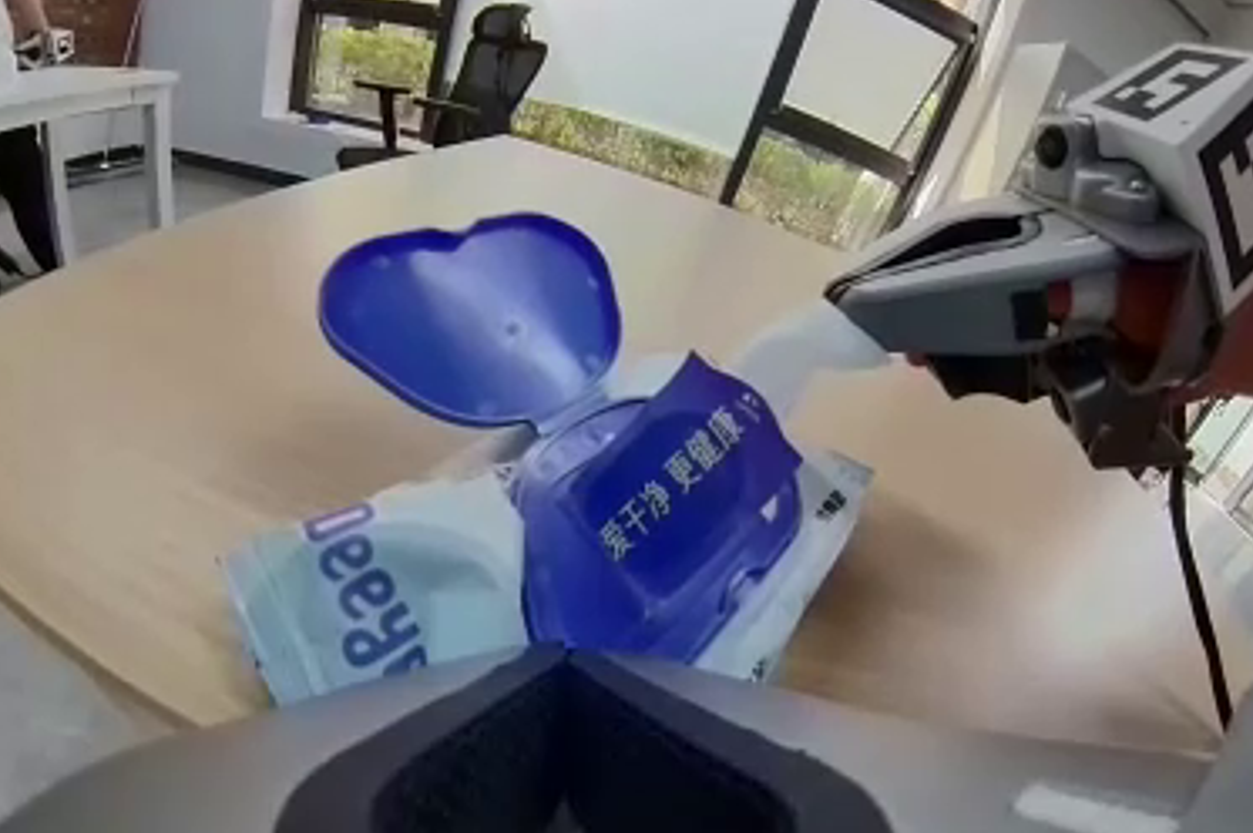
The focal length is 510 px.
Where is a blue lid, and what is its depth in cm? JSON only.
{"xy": [485, 327], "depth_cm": 15.9}
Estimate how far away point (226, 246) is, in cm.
26.9
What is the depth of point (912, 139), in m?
2.179
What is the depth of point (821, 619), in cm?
16.8
